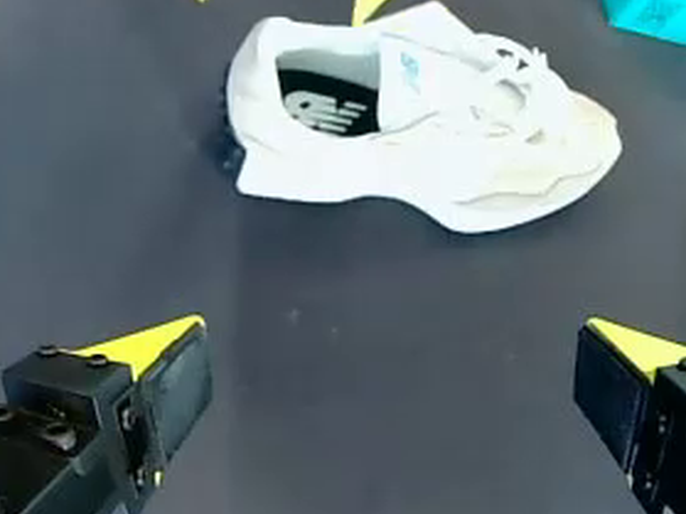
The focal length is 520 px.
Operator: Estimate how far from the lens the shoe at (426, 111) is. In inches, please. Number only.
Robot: 11.2
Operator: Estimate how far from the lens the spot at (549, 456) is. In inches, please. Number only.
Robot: 13.2
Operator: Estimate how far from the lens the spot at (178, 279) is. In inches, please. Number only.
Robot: 13.3
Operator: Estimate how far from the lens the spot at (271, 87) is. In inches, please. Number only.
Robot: 10.6
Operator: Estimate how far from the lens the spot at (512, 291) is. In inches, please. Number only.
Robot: 14.3
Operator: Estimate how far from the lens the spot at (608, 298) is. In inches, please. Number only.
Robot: 14.5
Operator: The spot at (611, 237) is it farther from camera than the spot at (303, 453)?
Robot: Yes
